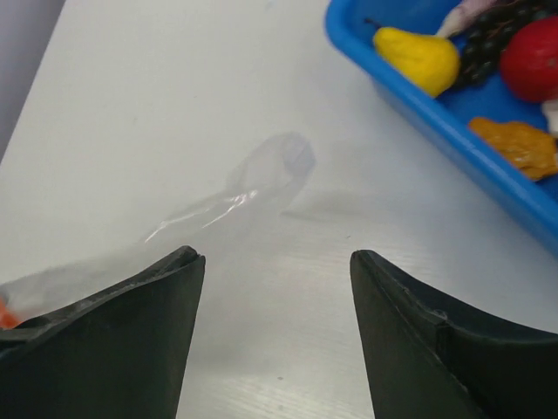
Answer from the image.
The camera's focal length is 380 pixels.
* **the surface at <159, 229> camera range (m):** 0.494
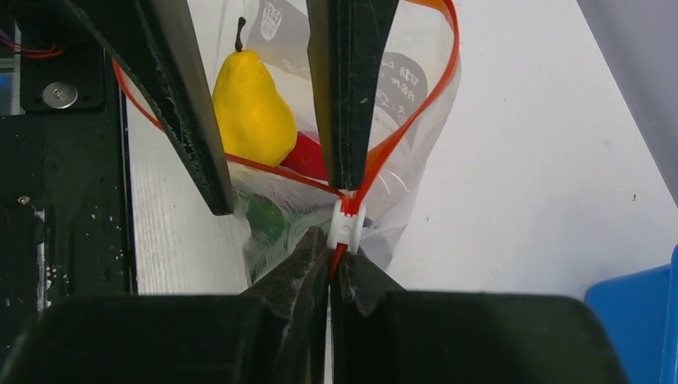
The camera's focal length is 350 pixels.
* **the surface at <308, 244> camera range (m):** 0.117
